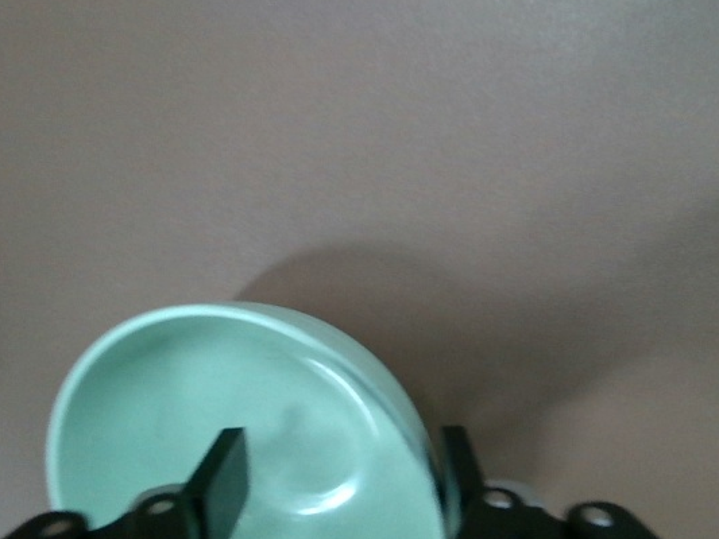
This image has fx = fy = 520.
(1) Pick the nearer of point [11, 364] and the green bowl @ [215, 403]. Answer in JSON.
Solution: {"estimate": "green bowl @ [215, 403]"}
